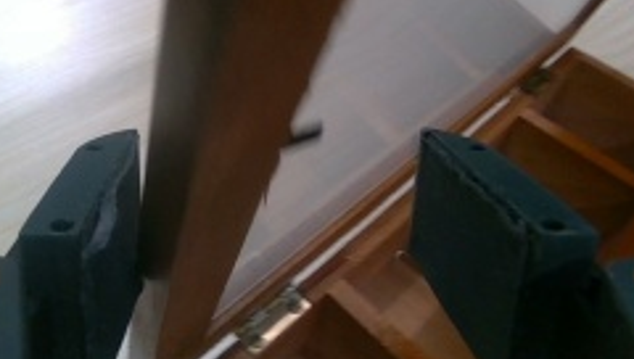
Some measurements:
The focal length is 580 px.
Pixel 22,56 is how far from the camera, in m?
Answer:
0.284 m
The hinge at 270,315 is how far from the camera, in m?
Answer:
0.169 m
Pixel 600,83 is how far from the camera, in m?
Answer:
0.292 m
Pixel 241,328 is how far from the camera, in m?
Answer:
0.164 m
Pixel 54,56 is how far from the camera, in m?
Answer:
0.289 m
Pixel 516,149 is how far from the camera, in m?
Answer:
0.263 m
